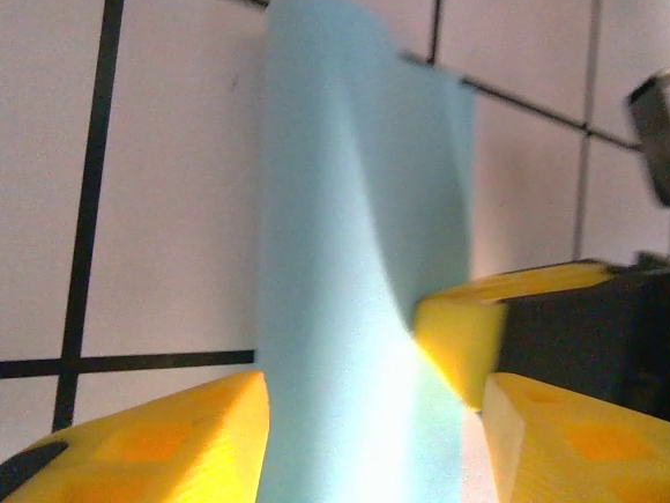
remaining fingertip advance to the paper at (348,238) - 6.1 centimeters
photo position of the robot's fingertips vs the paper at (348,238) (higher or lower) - lower
